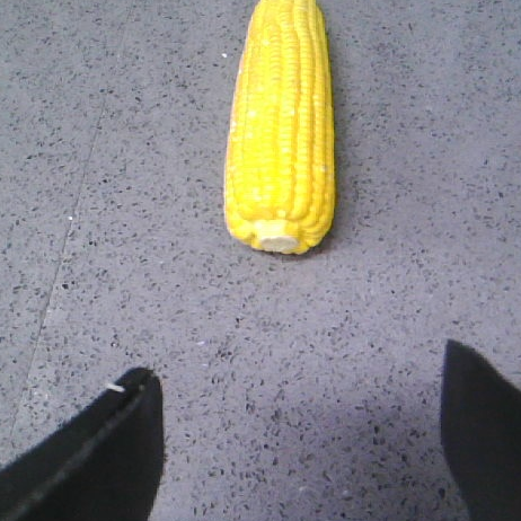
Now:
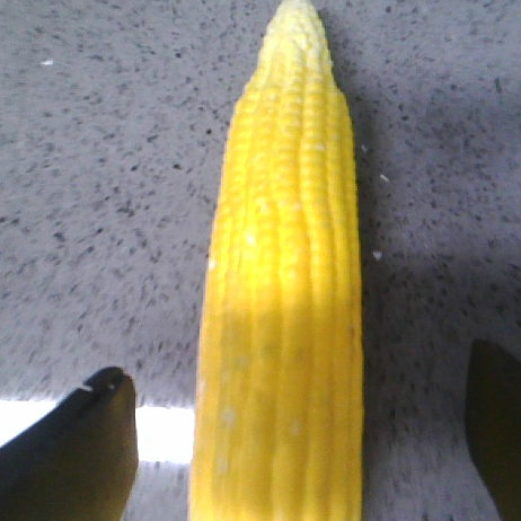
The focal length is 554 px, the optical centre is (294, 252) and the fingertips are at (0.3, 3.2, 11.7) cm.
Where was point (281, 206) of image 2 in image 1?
[282, 26]
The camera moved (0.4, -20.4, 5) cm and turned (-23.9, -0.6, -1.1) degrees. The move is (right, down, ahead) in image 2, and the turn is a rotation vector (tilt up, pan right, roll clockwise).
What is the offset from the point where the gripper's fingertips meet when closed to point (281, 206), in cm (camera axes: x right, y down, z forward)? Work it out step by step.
In image 1: (282, 26)
Lens distortion: small
Without the rotation = (282, 26) rotated by (23.9, 0.6, 1.1) degrees = (293, -324)
Disparity in y = -324 - 206 = -530 px
Pixels from centre = -324 - 252 = -576 px
Depth = (focal length · move down - pixels from centre · move ahead) / disparity = (554 · (-20.4) - (-576) · 5) / (-530) = (-11301.6 - (-2880)) / (-530) = -8421.6 / (-530) = 15.9 cm
Right of the camera = (x - centre x) · depth / focal length = (281 - 294) · 15.9 / 554 = -0.4 cm
Down from the camera = (y - centre y) · depth / focal length = (206 - 252) · 15.9 / 554 = -1.3 cm
Offset = (right, down, depth) - fingertips = (-0.4, -1.3, 15.9) - (0.3, 3.2, 11.7) = (-0.7, -4.5, 4.2) cm
Between the fingers? no
